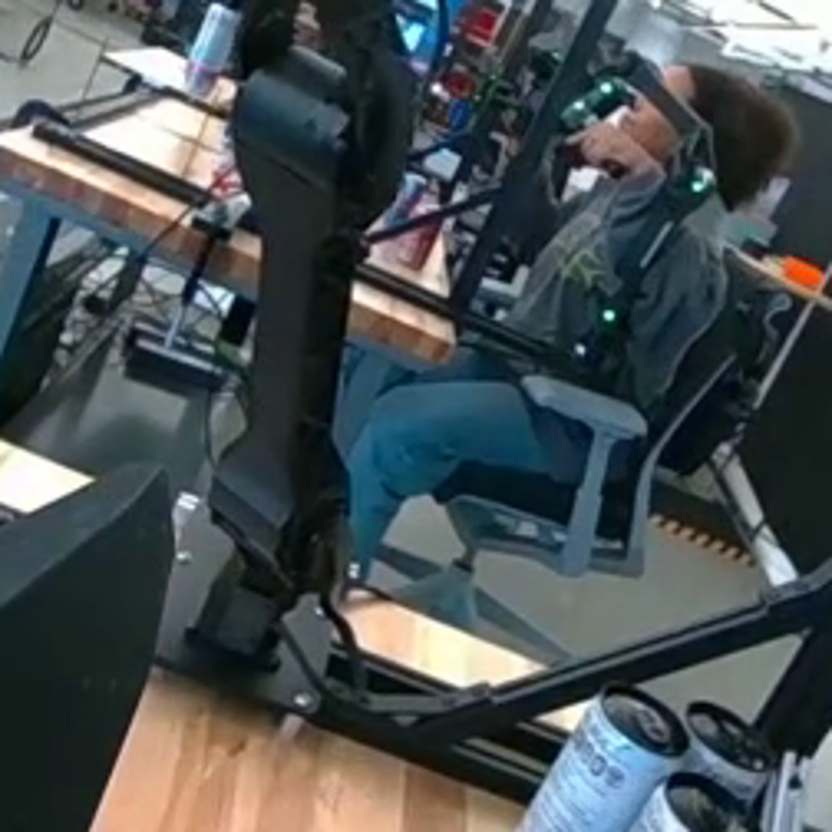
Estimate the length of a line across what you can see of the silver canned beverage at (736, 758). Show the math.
Real size ≈ 5.6 cm
Opposite edges: (684, 724), (767, 778)
Size in the image = sqrt((767 - 684)^2 + (778 - 724)^2) = 99 px
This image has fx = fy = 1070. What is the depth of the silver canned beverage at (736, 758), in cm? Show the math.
Distance = focal length * real size / size in the image = 1070 * 5.6 / 99 = 60.5 cm
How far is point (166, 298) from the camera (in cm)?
298.4
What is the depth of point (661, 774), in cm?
54.9
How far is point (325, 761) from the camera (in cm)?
67.5
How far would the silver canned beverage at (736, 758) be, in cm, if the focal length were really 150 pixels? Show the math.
Distance = focal length * real size / size in the image = 150 * 5.6 / 99 = 8.5 cm
